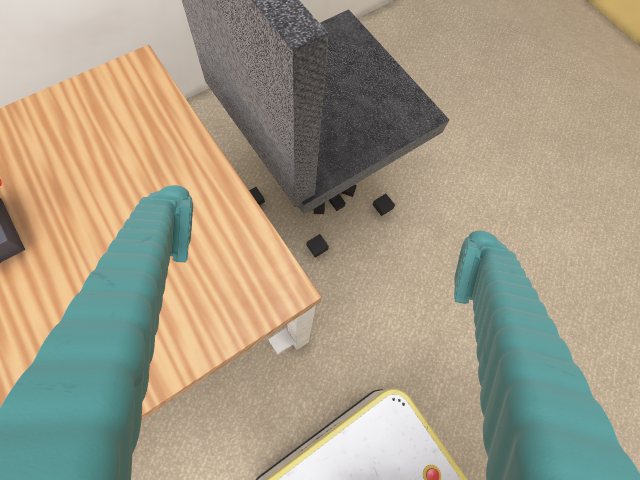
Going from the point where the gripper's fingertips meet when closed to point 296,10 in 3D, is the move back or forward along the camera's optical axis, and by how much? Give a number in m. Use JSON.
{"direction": "forward", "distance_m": 0.289}

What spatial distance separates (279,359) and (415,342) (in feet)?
1.564

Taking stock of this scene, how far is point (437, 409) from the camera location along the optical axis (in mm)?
1379

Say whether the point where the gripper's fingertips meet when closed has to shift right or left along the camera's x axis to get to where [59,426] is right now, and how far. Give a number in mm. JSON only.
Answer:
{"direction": "left", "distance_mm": 49}

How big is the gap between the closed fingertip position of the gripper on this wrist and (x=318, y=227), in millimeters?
1289

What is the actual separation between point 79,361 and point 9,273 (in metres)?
0.793

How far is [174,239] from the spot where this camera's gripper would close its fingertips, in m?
0.105

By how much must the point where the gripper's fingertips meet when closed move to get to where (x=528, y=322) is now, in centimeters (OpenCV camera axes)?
(7.3, 3.1, -15.0)

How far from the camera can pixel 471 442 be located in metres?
1.349

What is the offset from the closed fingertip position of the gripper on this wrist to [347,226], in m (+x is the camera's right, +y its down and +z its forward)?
(0.102, -0.052, 1.296)

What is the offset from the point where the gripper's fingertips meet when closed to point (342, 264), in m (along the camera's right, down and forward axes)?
(0.079, 0.091, 1.240)

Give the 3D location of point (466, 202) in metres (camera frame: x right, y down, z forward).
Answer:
(0.587, -0.150, 1.662)

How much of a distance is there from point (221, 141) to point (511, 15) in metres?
1.559

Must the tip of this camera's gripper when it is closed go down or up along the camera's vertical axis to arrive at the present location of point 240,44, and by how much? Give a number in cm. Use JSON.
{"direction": "up", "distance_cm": 34.7}

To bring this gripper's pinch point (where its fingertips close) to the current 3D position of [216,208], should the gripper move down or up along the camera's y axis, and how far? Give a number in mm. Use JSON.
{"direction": "up", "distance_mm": 59}

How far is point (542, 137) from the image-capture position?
1794 mm

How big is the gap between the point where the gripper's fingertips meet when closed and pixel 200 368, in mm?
474

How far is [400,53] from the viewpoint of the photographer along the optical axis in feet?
6.309

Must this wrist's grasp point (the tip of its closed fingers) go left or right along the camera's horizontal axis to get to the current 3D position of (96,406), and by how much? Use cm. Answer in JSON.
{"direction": "left", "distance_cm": 4.6}

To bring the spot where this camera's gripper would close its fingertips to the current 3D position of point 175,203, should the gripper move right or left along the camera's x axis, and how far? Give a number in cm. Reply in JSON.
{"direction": "left", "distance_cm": 9.9}
